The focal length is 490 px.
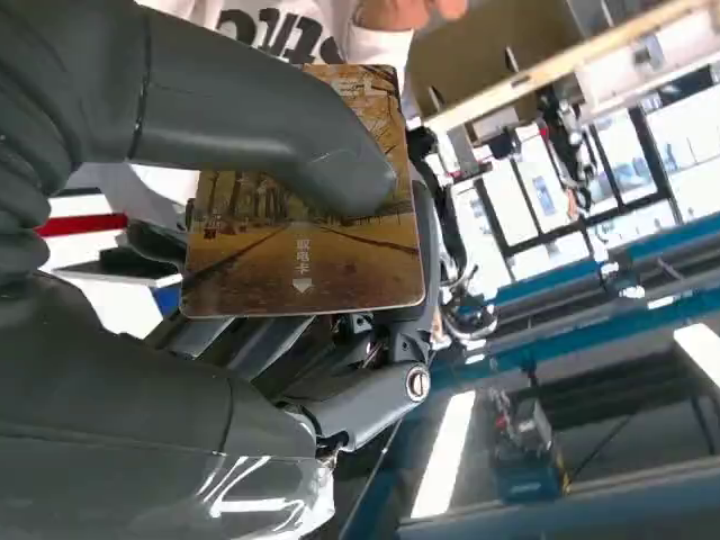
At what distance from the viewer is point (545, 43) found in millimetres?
2502

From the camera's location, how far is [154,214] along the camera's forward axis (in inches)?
51.73

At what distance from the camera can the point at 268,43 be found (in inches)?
26.22

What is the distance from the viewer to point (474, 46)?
2.636 m
